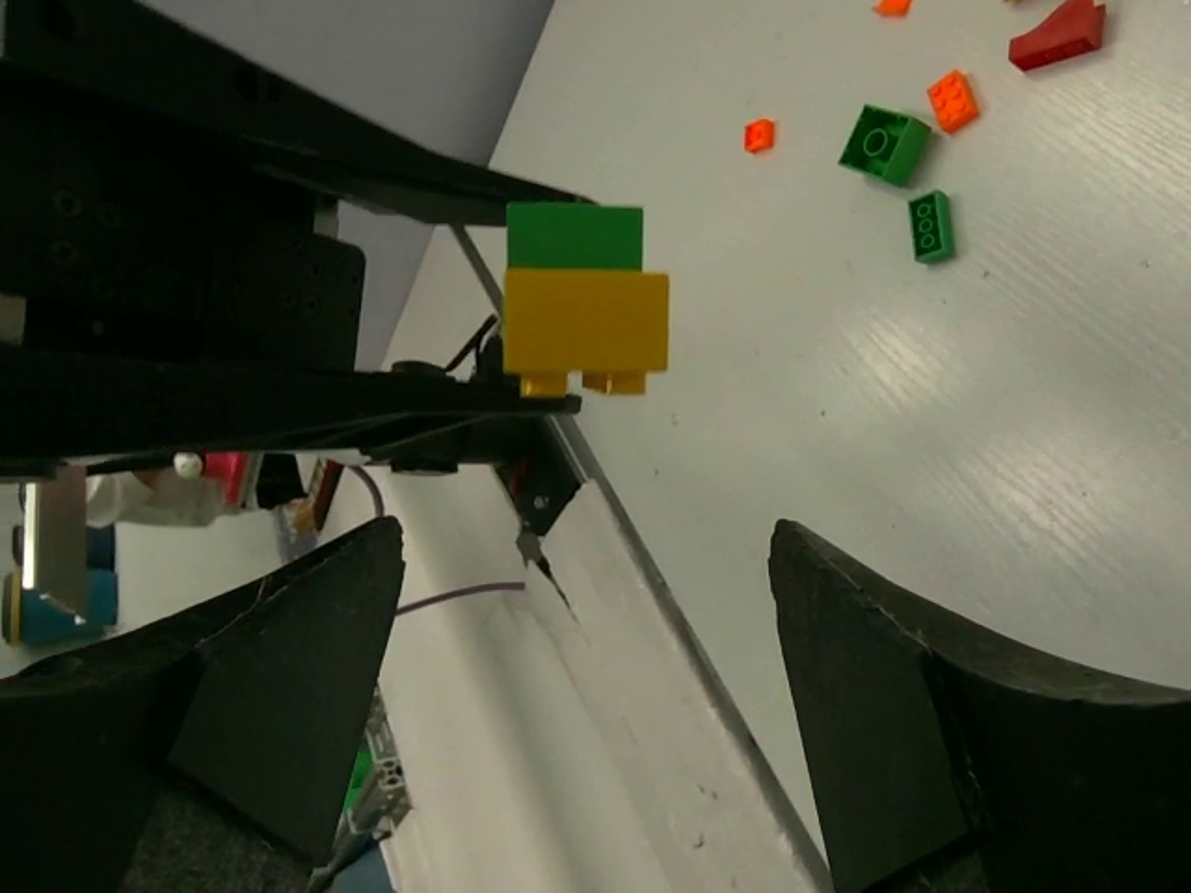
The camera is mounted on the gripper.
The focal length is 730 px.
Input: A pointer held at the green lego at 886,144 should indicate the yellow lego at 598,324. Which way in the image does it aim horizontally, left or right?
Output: left
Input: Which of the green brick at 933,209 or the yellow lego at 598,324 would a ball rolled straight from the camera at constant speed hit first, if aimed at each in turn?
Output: the yellow lego
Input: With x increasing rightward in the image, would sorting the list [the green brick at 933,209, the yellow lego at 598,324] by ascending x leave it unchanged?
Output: no
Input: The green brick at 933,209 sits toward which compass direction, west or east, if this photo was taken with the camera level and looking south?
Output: west
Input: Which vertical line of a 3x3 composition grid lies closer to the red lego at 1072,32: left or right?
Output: right
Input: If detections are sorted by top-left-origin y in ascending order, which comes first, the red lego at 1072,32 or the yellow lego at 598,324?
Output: the red lego
